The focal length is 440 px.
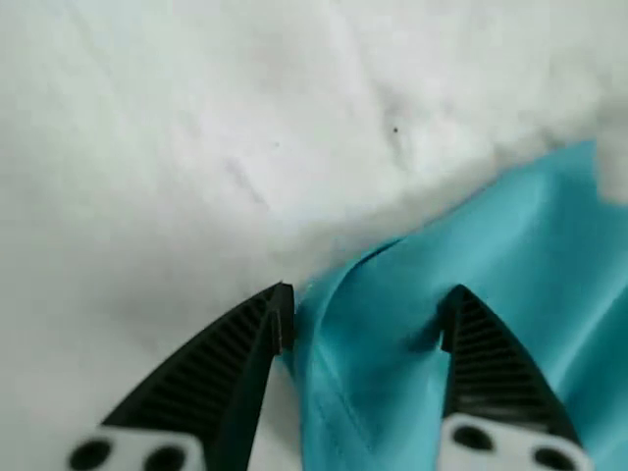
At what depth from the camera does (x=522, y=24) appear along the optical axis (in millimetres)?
110

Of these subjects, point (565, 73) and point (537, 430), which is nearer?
point (537, 430)

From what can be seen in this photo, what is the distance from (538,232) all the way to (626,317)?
0.040 m

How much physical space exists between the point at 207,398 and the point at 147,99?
0.080 meters

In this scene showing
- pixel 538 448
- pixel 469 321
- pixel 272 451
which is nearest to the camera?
pixel 538 448

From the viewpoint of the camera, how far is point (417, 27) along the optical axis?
0.111m

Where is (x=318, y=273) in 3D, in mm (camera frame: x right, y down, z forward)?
(1, 12, 137)

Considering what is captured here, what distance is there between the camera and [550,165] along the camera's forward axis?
131 mm

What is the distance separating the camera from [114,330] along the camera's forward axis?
5.82 inches

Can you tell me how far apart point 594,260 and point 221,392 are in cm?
11.7

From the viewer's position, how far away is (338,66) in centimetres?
11.5

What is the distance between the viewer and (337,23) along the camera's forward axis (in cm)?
11.2

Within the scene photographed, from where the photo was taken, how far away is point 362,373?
0.456 feet

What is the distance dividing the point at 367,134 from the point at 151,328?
9.3cm

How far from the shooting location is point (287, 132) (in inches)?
4.79

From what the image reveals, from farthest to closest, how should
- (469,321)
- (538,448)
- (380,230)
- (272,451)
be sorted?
(272,451) → (380,230) → (469,321) → (538,448)

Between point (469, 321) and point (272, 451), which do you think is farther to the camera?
point (272, 451)

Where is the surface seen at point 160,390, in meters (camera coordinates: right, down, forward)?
(-0.031, 0.031, 0.089)

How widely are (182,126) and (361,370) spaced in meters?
0.090

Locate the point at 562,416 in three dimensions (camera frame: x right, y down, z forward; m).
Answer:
(0.046, 0.033, 0.081)

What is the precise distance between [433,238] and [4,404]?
0.164 m

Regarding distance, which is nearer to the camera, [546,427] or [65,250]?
[546,427]

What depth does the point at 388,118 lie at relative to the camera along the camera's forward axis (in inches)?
4.68
